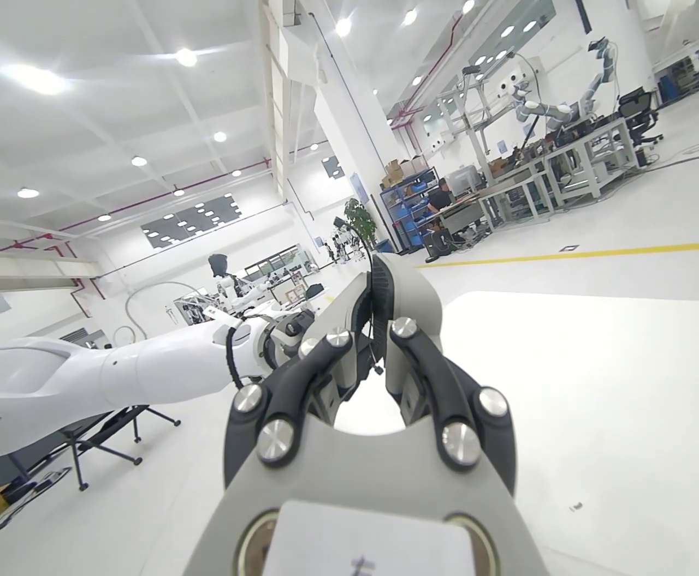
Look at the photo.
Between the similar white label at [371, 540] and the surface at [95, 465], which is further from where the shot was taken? the surface at [95, 465]
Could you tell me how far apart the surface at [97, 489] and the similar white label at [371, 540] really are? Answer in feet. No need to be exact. 13 ft
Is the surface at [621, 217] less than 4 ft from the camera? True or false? false
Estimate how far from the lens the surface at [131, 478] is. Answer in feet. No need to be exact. 7 ft
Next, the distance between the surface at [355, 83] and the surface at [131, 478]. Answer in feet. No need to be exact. 19 ft
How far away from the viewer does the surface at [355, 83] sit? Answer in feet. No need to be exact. 14 ft
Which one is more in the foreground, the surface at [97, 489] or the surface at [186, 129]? the surface at [97, 489]
